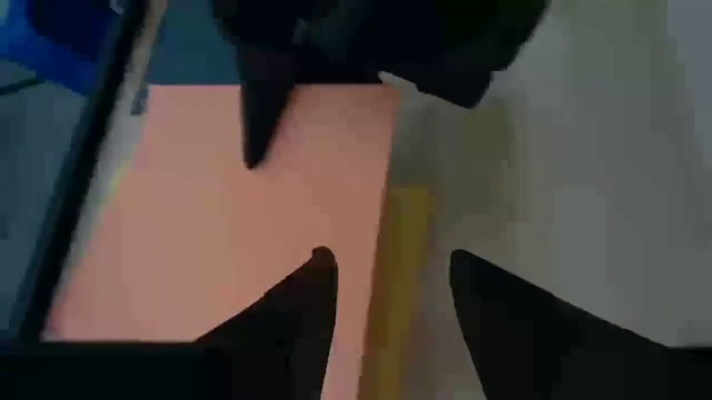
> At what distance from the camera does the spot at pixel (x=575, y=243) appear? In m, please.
0.190 m
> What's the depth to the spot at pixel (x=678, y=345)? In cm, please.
16.0 cm
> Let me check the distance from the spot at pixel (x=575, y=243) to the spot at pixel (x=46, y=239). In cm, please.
43.3 cm
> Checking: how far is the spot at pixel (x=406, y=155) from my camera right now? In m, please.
0.248 m
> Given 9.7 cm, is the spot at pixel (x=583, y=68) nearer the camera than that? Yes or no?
no
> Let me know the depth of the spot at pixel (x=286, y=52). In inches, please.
6.2 in
